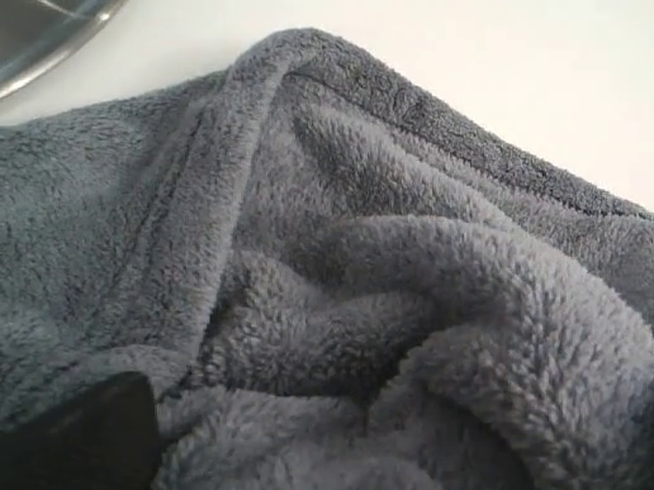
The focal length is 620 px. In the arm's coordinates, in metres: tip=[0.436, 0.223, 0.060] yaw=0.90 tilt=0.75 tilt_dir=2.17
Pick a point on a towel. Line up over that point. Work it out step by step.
Towel: at (418, 317)
Where the gripper would land: (412, 453)
Gap right in the picture ≈ 0.009 m
Gap up in the picture ≈ 0.034 m
Picture right, in the arm's axes = (cos(yaw), sin(yaw)) = (cos(0.90), sin(0.90)) = (0.622, 0.783)
Picture up, in the arm's axes = (-sin(yaw), cos(yaw)) = (-0.783, 0.622)
Move = gap right × picture right + gap up × picture up = 0.009 × (0.622, 0.783) + 0.034 × (-0.783, 0.622) = (-0.021, 0.028) m
New position = tip + move = (0.436, 0.223) + (-0.021, 0.028) = (0.415, 0.251) m
Distance to move = √((-0.021)² + 0.028²) = 0.035 m
Lined up to begin with (within 0.02 m)? 0.035 ≥ 0.02, so no
